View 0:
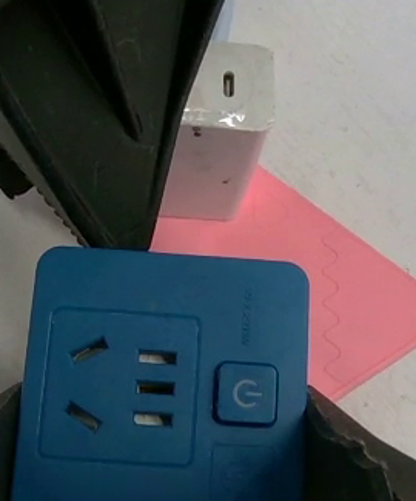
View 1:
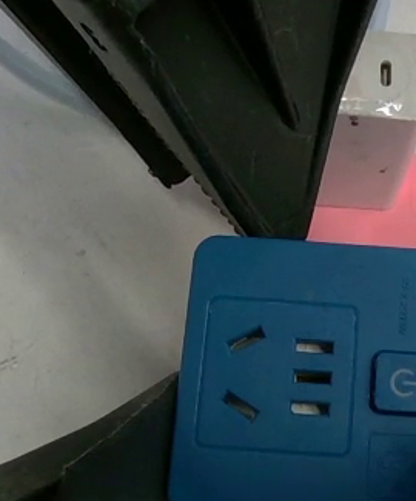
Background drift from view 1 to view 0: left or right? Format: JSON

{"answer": "left"}

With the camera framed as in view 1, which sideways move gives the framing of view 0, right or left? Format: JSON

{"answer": "right"}

